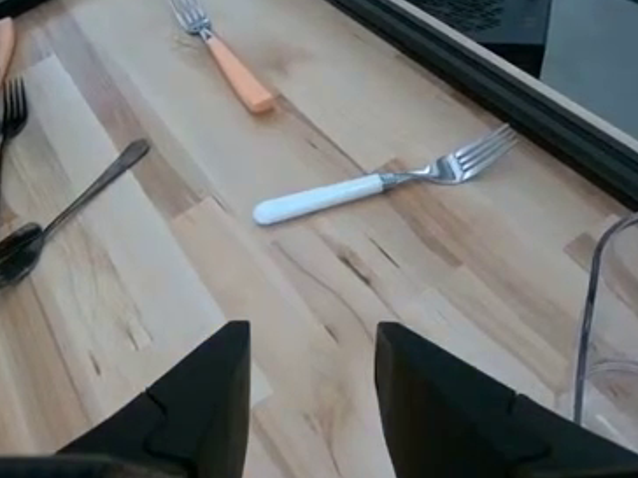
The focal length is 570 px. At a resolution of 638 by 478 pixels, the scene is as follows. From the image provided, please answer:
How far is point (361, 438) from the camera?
28.9cm

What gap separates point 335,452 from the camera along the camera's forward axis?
28.7 centimetres

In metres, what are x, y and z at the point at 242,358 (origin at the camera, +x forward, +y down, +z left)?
(0.090, 0.019, 0.012)

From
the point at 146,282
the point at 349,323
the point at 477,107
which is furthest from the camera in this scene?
the point at 477,107

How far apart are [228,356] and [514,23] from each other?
3.002 feet

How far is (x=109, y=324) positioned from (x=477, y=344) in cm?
21.9

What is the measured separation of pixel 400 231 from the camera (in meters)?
0.361

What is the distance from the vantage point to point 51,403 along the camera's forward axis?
32.0 cm

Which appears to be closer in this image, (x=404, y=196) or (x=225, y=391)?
(x=225, y=391)

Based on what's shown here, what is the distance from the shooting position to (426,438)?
0.268ft

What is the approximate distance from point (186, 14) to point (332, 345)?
0.370 m

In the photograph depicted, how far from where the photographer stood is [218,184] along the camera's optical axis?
0.404m

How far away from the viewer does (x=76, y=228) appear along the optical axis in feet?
1.304

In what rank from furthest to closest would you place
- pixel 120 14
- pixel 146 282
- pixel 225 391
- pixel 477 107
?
pixel 120 14 → pixel 477 107 → pixel 146 282 → pixel 225 391

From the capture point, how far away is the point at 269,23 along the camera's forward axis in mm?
508

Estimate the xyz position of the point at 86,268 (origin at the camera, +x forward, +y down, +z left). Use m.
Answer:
(0.375, 0.020, 0.159)

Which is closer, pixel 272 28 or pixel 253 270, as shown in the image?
pixel 253 270

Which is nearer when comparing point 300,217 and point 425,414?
point 425,414

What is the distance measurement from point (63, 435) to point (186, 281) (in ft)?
0.380

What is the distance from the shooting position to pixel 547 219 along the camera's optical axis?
0.353 metres

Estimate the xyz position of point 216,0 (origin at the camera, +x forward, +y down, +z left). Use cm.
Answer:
(54.2, -22.9, 9.9)

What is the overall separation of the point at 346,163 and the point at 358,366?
149 millimetres

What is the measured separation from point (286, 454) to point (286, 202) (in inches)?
6.34
